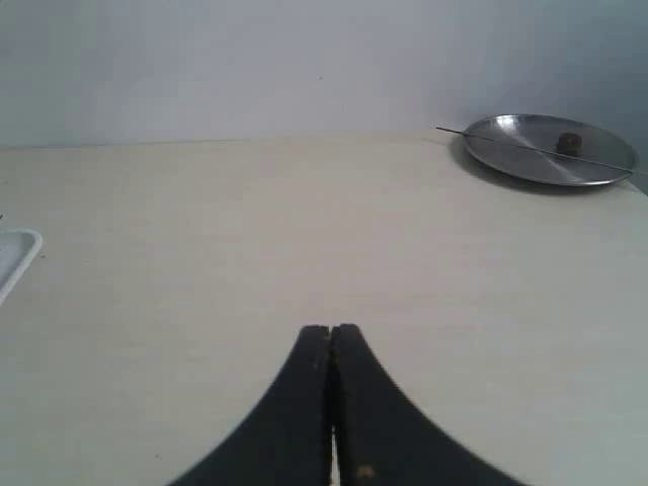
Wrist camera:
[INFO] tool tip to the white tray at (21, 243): 0.445 m.
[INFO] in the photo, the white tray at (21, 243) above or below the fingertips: Above.
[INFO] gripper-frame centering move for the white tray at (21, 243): 0.276 m to the left, 0.106 m down.
